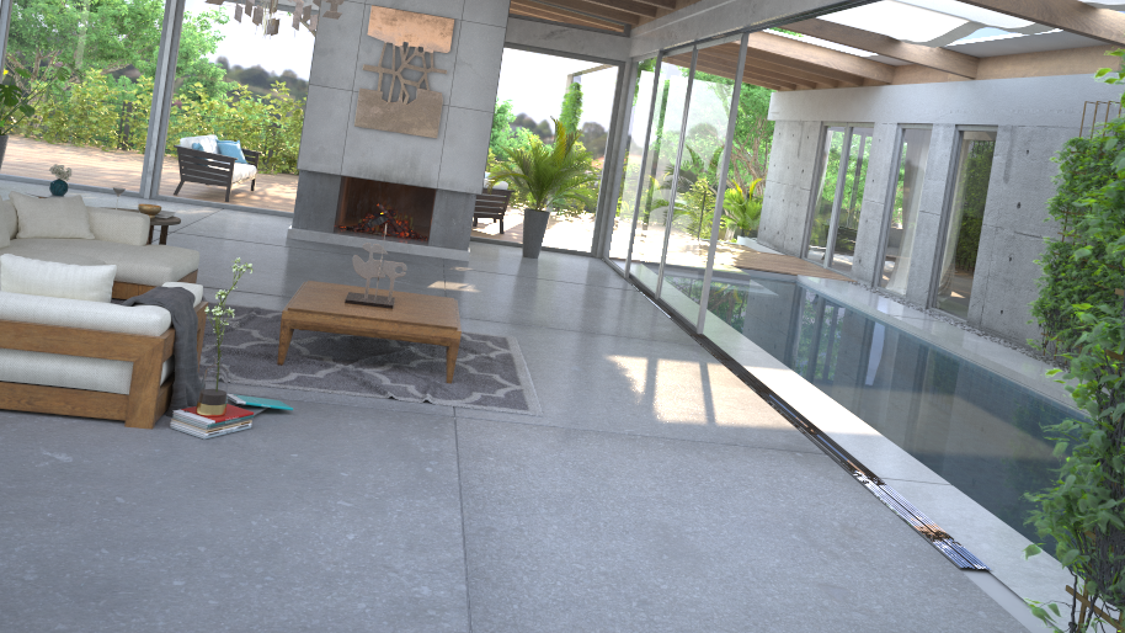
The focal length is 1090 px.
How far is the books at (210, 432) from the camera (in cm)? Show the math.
Edge pixels: (169, 426), (251, 426)
True size ≈ 38.1 cm
Apparent size = 251 − 169 = 82 px
Depth = focal length × true size ÷ apparent size = 1090 × 38.1 ÷ 82 = 506.5 cm
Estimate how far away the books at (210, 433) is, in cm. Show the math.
Edge pixels: (169, 426), (250, 427)
True size ≈ 37.7 cm
Apparent size = √((250 − 169)² + (427 − 426)²) = 81 px
Depth = focal length × true size ÷ apparent size = 1090 × 37.7 ÷ 81 = 507.3 cm
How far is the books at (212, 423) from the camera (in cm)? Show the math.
Edge pixels: (172, 419), (251, 420)
True size ≈ 37.1 cm
Apparent size = √((251 − 172)² + (420 − 419)²) = 79 px
Depth = focal length × true size ÷ apparent size = 1090 × 37.1 ÷ 79 = 511.9 cm
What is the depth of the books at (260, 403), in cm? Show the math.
Edge pixels: (229, 398), (291, 407)
True size ≈ 31.6 cm
Apparent size = √((291 − 229)² + (407 − 398)²) = 63 px
Depth = focal length × true size ÷ apparent size = 1090 × 31.6 ÷ 63 = 546.7 cm
